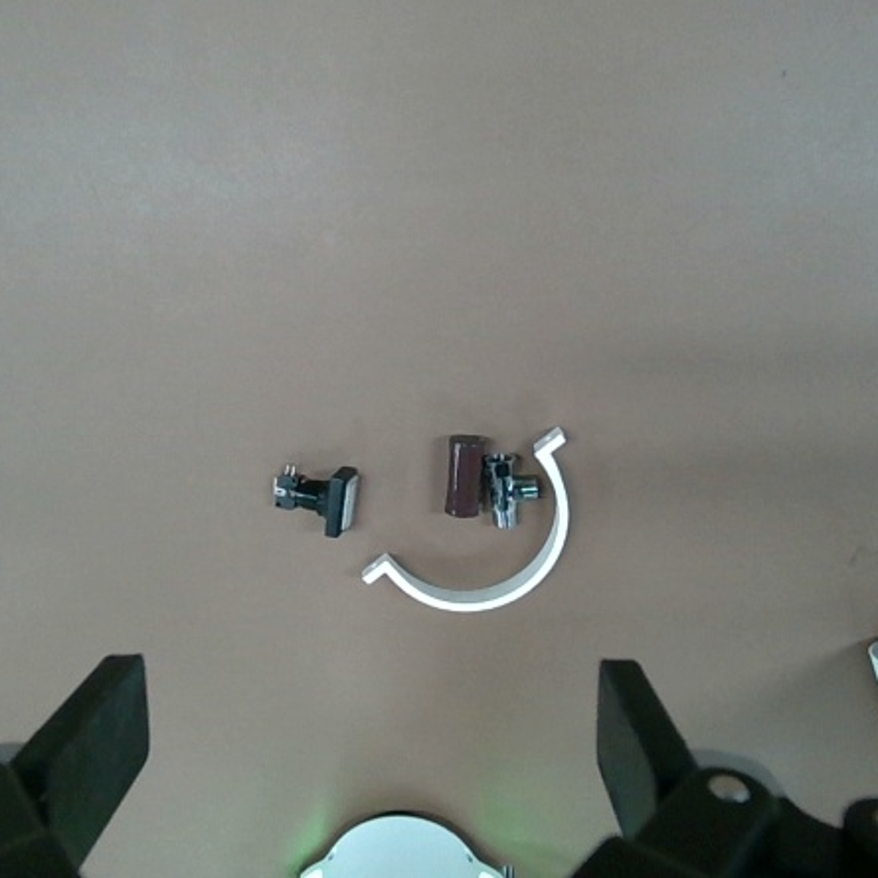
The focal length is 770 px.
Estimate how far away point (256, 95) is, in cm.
56.1
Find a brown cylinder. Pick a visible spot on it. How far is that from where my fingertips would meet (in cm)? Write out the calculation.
Where the fingertips would meet: at (371, 701), depth: about 16.4 cm
Brown cylinder: at (463, 497), depth: about 59.7 cm
Forward = object depth - fingertip depth = 59.7 - 16.4 = 43.3 cm
Right of the fingertips: about 4.5 cm
Down from the fingertips: about 0.4 cm
Straight-line distance = sqrt(forward^2 + right^2 + down^2) = sqrt(43.3^2 + 4.5^2 + 0.4^2) = 43.5 cm
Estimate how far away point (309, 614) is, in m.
0.650
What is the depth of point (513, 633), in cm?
64.9
